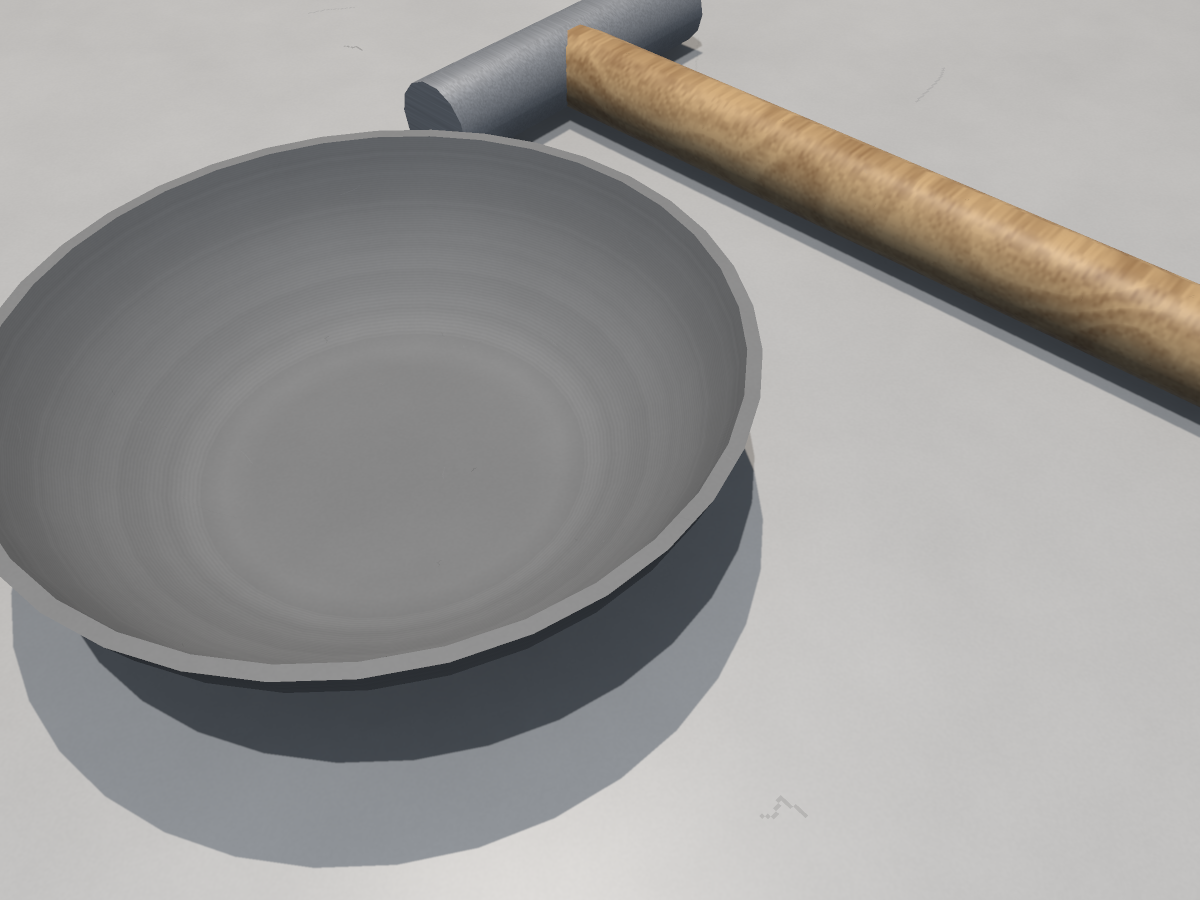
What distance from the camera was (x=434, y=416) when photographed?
245 mm

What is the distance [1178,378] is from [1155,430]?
0.043ft

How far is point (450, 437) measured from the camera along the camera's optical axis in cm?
24.1

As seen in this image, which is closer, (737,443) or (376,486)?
(737,443)

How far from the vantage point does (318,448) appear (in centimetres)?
23.8

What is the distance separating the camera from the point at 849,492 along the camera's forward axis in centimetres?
23.5

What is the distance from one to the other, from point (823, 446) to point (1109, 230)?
125 millimetres

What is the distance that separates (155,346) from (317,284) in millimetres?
42

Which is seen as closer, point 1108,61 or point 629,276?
point 629,276

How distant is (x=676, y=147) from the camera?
0.31 meters

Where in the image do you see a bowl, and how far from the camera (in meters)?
(366, 408), 0.247 meters

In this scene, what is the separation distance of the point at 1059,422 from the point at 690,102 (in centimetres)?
13.5

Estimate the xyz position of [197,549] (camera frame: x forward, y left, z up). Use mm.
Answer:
(216, 82, -20)

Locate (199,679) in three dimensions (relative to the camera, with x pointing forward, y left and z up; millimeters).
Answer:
(164, 62, -35)

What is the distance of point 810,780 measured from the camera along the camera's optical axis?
0.19 m

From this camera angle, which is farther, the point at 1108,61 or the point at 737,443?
the point at 1108,61

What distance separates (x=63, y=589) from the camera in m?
0.18

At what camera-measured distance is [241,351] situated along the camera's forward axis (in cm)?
25.3
